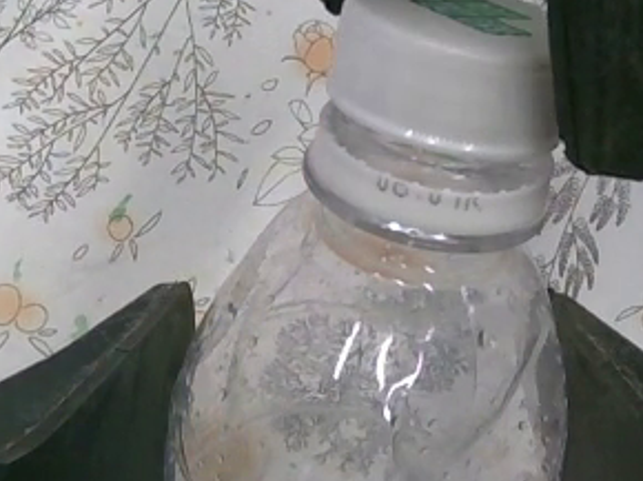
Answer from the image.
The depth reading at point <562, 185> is 303 millimeters.
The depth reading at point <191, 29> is 299 millimeters.
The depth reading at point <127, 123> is 292 millimeters.
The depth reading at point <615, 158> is 90 millimeters.
